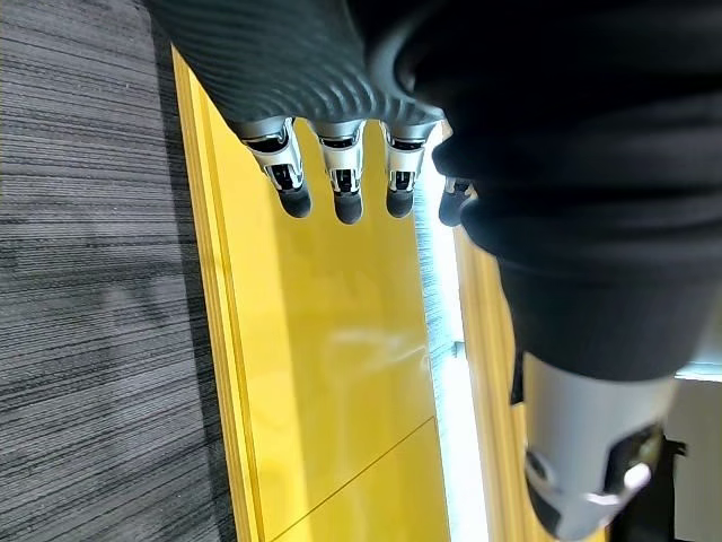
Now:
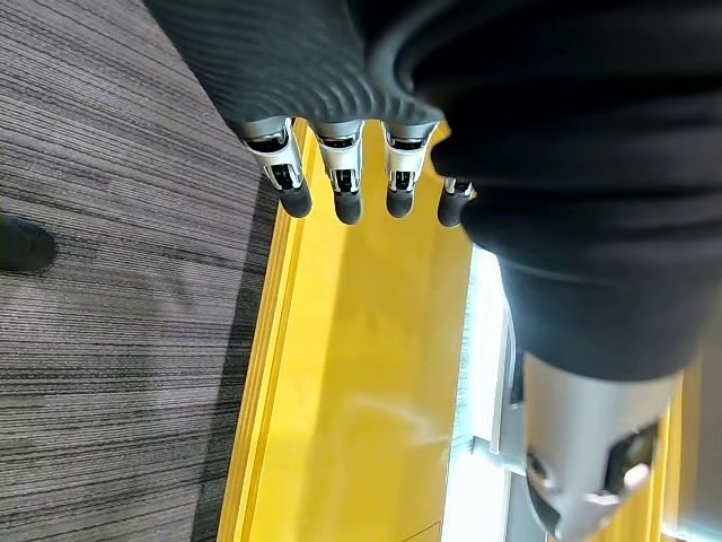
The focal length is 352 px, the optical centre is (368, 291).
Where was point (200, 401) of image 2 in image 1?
[180, 376]
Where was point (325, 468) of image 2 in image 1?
[311, 398]
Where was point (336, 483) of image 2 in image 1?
[326, 409]
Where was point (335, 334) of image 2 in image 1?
[285, 278]
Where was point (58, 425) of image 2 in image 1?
[43, 431]
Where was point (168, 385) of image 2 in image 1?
[142, 369]
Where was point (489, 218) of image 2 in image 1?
on the gripper
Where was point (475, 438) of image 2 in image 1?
[457, 343]
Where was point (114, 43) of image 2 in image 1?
out of view
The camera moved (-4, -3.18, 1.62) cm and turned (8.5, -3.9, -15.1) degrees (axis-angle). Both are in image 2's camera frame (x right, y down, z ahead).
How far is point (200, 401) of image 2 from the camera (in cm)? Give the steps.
Same point in image 1: (180, 376)
Lens distortion: small
Without the rotation = (180, 376) rotated by (-8.5, 3.9, 15.1) degrees = (181, 379)
Disparity in y = 379 − 401 = -22 px
Pixels from centre = 379 − 291 = 88 px
Depth = (focal length × move down − pixels from centre × move ahead) ÷ disparity = (352 × (-3.18) − 88 × 1.62) ÷ (-22) = (-1119.36 − 142.56) ÷ (-22) = -1261.92 ÷ (-22) = 57.4 cm
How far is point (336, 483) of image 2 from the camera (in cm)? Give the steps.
Same point in image 1: (326, 409)
Lens distortion: small
Without the rotation = (326, 409) rotated by (-8.5, 3.9, 15.1) degrees = (310, 456)
Disparity in y = 456 − 483 = -27 px
Pixels from centre = 456 − 291 = 165 px
Depth = (focal length × move down − pixels from centre × move ahead) ÷ disparity = (352 × (-3.18) − 165 × 1.62) ÷ (-27) = (-1119.36 − 267.3) ÷ (-27) = -1386.66 ÷ (-27) = 51.4 cm
